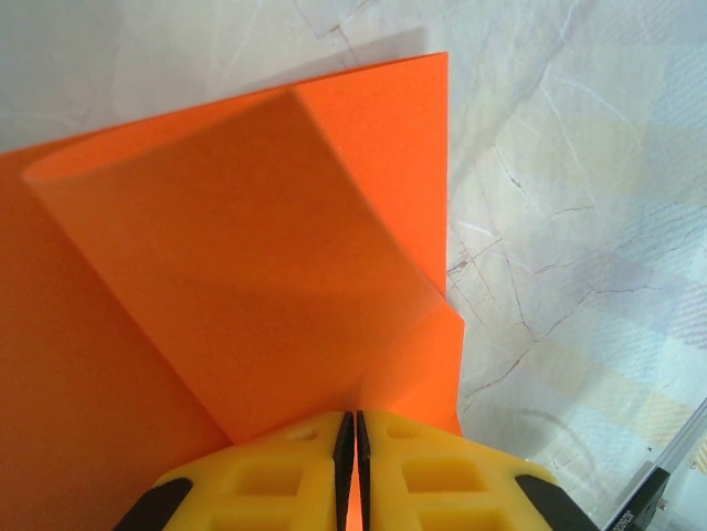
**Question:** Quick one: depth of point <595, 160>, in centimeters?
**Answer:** It's roughly 12.4 centimeters from the lens.

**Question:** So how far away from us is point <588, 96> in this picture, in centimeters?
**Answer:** Maybe 10.9 centimeters.

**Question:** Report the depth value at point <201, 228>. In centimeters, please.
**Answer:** The depth is 5.7 centimeters.

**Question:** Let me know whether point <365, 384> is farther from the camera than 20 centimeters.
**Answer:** No.

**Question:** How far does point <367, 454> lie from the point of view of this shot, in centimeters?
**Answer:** The depth is 7.2 centimeters.

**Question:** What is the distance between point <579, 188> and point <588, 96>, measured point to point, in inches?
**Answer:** My estimate is 1.0 inches.

